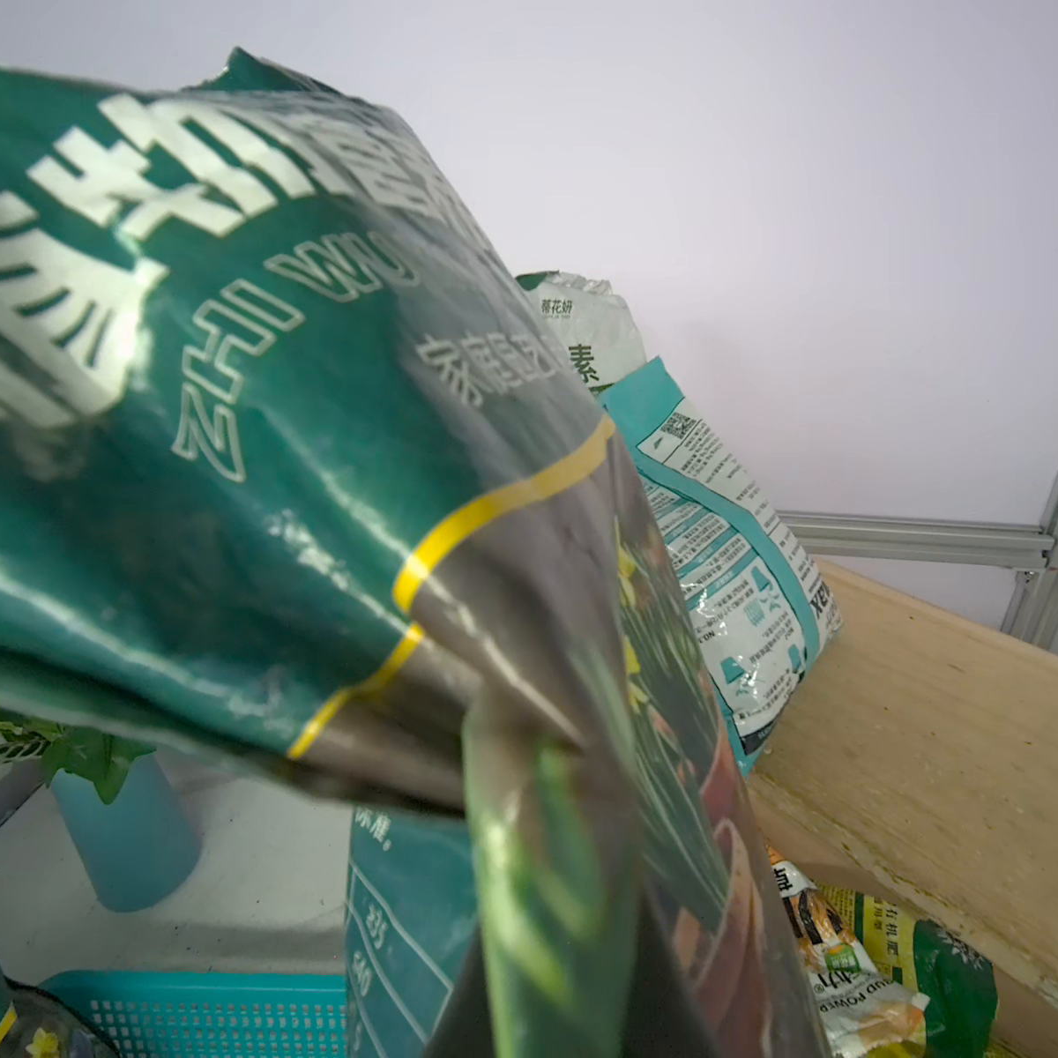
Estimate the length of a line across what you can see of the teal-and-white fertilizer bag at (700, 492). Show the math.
True span ~ 25.7 cm
Edge pixels: (604, 281), (792, 692)
Span in the image = sqrt((792 - 604)**2 + (692 - 281)**2) = 452 px
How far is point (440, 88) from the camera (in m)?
0.482
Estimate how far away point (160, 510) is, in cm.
6.1
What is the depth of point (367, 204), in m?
0.087
